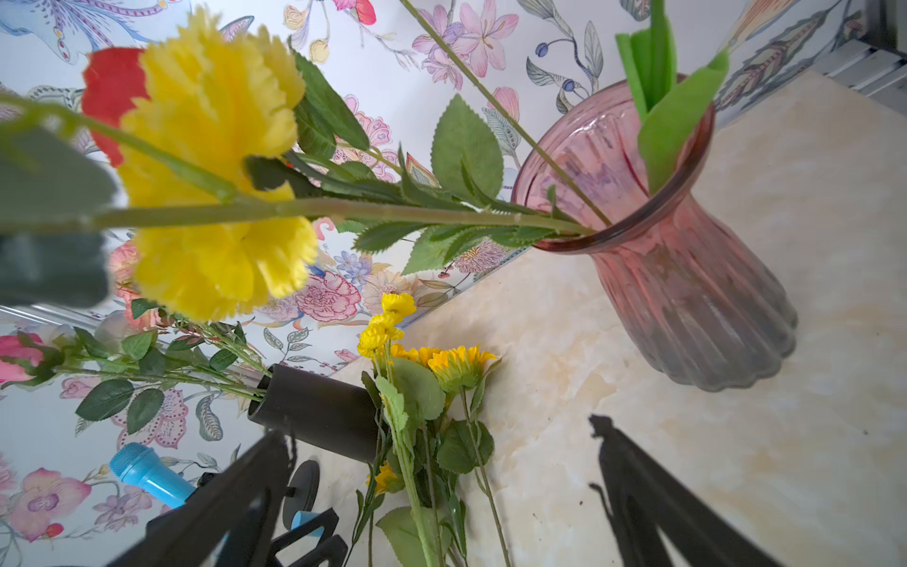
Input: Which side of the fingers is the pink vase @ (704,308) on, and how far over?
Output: Just about 15.6cm to the right.
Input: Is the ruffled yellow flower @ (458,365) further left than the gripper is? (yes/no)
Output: No.
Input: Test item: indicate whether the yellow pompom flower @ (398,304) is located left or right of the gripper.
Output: Left.
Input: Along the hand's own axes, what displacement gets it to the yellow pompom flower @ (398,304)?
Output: In the end effector's own frame, reaching the yellow pompom flower @ (398,304) takes a move of 7.2cm to the left, 16.9cm down and 35.0cm forward.
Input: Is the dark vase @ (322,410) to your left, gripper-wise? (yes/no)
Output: Yes.
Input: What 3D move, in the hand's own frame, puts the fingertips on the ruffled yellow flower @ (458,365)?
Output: The gripper should go 1.7cm to the right, 19.6cm down and 25.4cm forward.
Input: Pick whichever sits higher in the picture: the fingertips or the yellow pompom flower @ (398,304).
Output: In the picture, the yellow pompom flower @ (398,304) appears higher than the fingertips.
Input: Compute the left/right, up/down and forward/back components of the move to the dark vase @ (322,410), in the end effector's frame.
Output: Measured from the fingertips in the gripper's own frame, the dark vase @ (322,410) lies 17.0cm to the left, 27.0cm down and 25.1cm forward.
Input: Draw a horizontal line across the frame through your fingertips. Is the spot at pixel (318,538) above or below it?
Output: In the frame, the spot at pixel (318,538) is below the fingertips.
